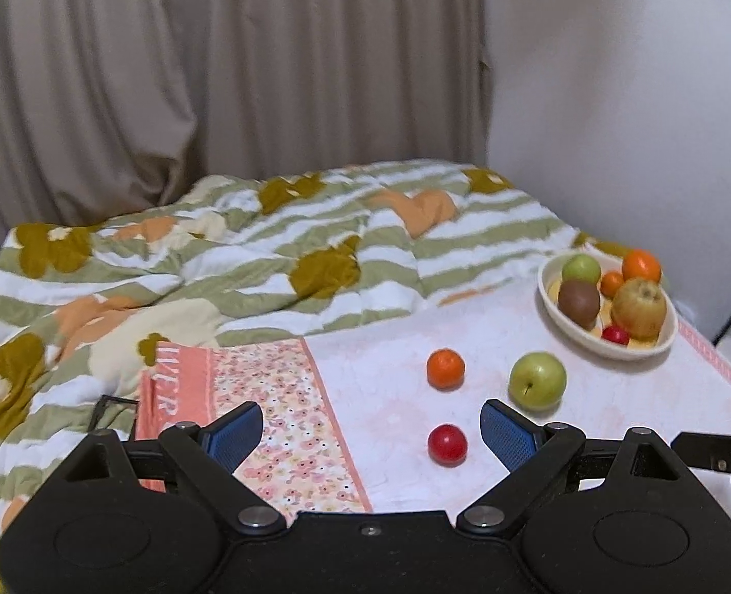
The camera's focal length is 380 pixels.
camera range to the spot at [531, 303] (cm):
44
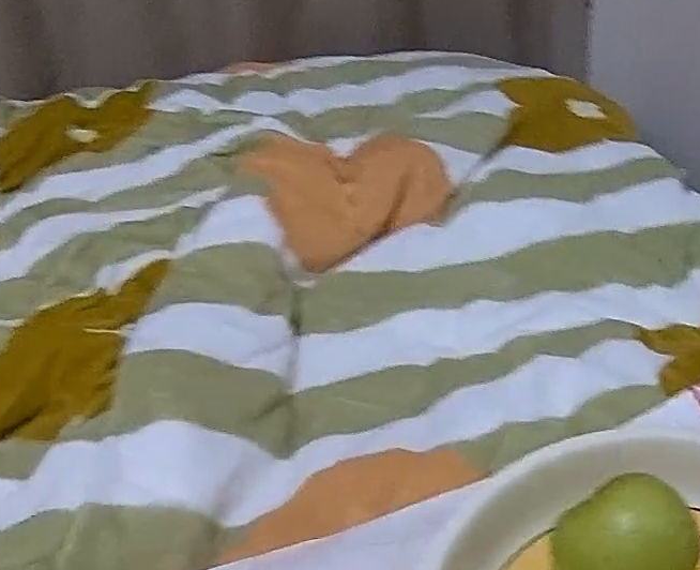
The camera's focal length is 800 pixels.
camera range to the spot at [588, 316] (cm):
69
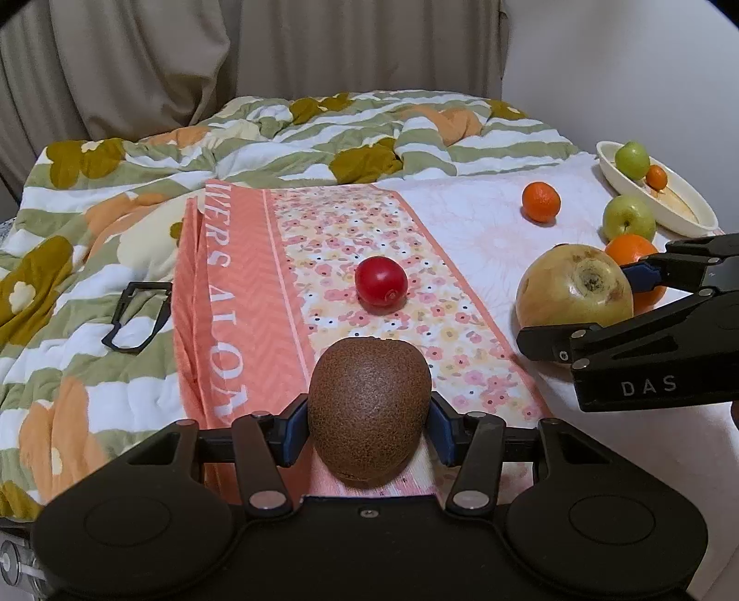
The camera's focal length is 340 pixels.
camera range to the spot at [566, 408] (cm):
17
